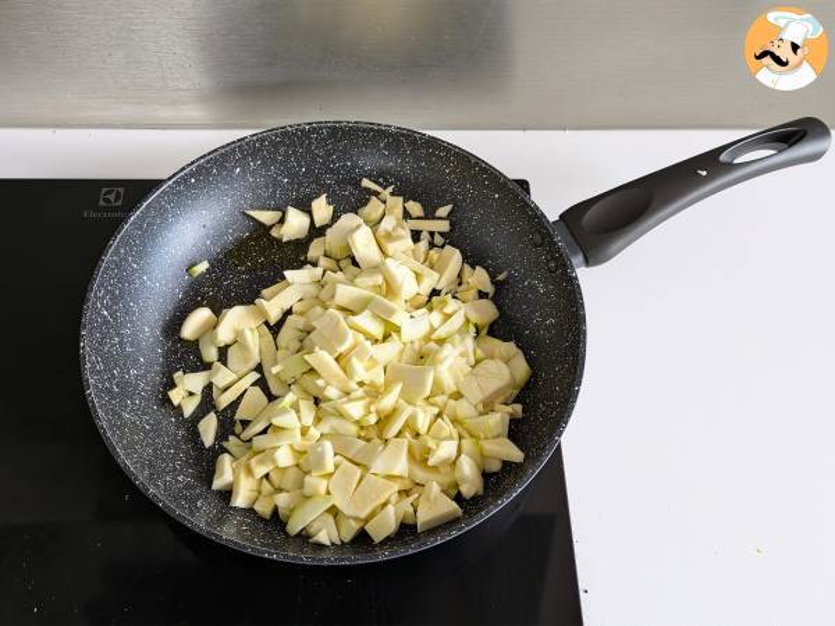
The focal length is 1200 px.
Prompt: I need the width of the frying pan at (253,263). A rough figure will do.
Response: 10 inches or so.

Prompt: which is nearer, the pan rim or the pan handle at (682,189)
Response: The pan rim.

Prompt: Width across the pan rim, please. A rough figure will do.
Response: That'd be about 10 inches.

